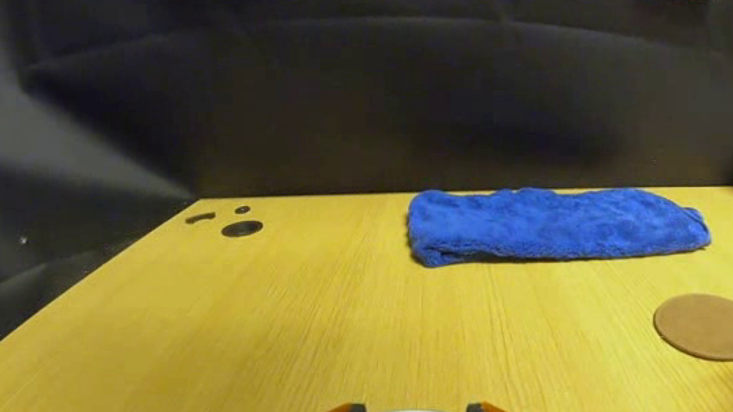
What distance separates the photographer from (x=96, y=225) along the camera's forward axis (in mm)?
615

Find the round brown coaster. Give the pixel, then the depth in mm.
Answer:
(709, 327), 234 mm

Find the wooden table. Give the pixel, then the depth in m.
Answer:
[298, 332], 0.315 m

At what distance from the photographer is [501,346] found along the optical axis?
27.1 cm

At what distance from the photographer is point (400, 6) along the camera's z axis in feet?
1.50

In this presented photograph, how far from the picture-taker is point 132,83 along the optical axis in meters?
0.53

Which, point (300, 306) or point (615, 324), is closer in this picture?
point (615, 324)

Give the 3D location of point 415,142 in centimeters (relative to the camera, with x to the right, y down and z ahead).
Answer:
(6.3, -9.4, 55.5)

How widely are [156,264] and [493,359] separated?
1.270 ft

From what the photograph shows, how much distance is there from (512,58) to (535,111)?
0.09 m

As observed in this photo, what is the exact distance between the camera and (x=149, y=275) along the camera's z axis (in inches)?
16.77

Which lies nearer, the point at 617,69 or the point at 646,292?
the point at 646,292

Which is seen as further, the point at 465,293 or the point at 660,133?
the point at 660,133

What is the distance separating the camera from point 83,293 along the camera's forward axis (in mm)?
388

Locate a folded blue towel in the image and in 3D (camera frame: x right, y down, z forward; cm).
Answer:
[556, 224], at (20.1, 2.2, 42.4)

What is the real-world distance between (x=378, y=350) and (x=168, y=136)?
48.3cm

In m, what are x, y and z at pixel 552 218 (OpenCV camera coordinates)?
(0.203, 0.015, 0.439)

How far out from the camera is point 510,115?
1.693ft

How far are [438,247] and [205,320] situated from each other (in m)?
0.23

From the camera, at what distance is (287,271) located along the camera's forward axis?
1.377 feet
